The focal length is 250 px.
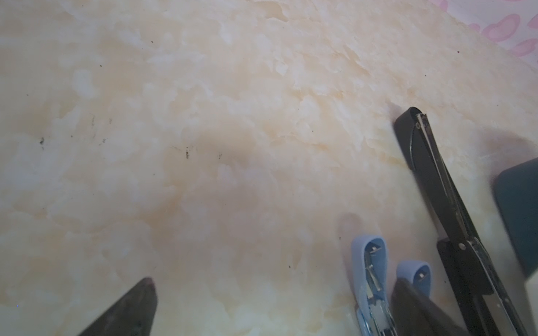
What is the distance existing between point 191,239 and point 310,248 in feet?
0.318

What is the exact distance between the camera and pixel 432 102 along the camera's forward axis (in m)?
0.340

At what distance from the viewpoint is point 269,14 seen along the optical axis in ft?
0.933

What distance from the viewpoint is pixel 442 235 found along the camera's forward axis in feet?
0.885

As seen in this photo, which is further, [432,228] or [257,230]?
[432,228]

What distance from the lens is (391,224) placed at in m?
0.251

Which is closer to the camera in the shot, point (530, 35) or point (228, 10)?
point (228, 10)

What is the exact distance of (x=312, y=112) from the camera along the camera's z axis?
0.260 meters

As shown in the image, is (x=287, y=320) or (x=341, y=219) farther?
(x=341, y=219)

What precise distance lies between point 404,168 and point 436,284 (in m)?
0.112

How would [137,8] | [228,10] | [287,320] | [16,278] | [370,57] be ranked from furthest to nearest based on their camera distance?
[370,57]
[228,10]
[137,8]
[287,320]
[16,278]

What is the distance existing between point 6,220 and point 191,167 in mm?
112

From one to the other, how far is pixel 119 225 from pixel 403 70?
0.379m

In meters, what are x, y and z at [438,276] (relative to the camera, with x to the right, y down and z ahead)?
(0.169, 0.100, 0.251)

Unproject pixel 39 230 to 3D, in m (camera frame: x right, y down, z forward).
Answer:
(-0.143, 0.036, 0.156)

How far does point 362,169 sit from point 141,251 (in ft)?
0.693

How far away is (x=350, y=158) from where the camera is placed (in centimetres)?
25.9

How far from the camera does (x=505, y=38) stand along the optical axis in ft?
1.655

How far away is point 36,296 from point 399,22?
0.505 m

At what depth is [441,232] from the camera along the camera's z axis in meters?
0.271

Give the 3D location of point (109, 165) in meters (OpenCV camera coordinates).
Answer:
(-0.116, -0.002, 0.180)

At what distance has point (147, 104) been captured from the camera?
0.202 metres

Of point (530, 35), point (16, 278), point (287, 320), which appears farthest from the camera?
point (530, 35)
